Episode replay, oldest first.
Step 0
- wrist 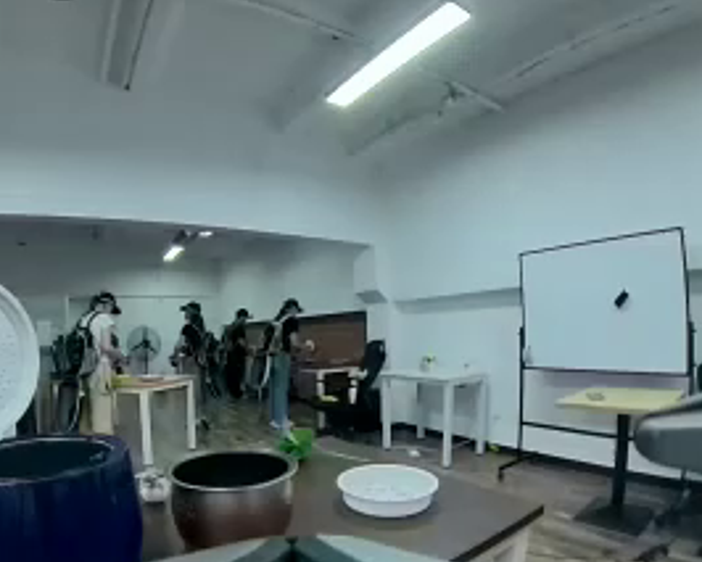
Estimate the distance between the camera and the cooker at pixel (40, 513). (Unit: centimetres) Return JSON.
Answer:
{"value_cm": 31}
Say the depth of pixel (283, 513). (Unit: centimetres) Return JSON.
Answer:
{"value_cm": 57}
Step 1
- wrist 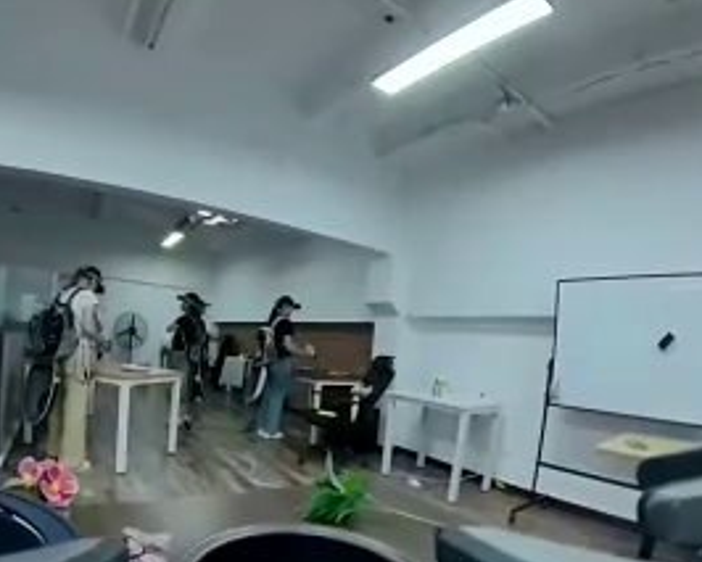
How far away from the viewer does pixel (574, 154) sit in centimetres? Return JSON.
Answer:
{"value_cm": 296}
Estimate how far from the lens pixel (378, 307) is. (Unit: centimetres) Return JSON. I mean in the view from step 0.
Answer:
{"value_cm": 451}
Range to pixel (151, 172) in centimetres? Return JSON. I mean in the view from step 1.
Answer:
{"value_cm": 272}
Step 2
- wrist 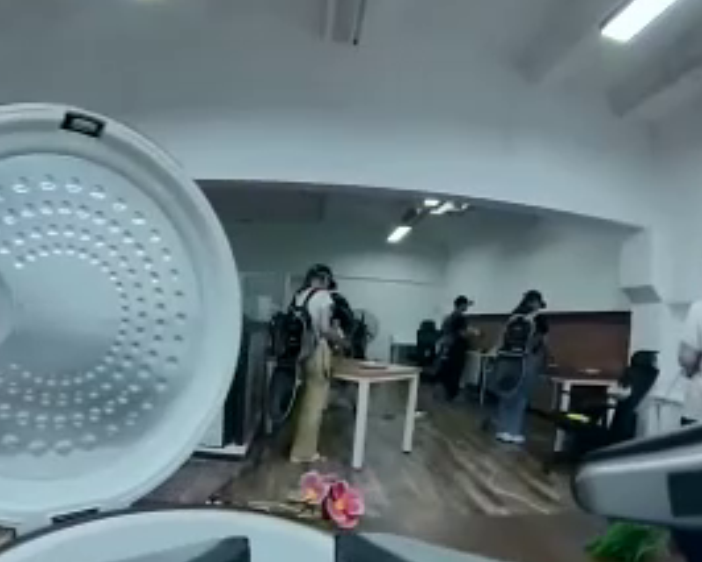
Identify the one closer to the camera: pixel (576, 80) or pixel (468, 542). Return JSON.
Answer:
{"value": "pixel (468, 542)"}
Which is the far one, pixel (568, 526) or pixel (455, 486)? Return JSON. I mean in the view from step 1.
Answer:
{"value": "pixel (455, 486)"}
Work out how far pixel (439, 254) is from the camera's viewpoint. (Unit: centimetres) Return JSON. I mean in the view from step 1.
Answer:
{"value_cm": 383}
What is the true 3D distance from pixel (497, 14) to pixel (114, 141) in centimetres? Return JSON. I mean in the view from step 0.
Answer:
{"value_cm": 304}
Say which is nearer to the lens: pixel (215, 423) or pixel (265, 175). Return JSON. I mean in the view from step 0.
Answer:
{"value": "pixel (265, 175)"}
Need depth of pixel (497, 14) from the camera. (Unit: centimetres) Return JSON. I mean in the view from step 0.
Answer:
{"value_cm": 250}
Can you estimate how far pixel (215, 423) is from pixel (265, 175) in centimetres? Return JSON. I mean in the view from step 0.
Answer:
{"value_cm": 299}
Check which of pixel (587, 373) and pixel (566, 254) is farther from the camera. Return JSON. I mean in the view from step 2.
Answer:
{"value": "pixel (566, 254)"}
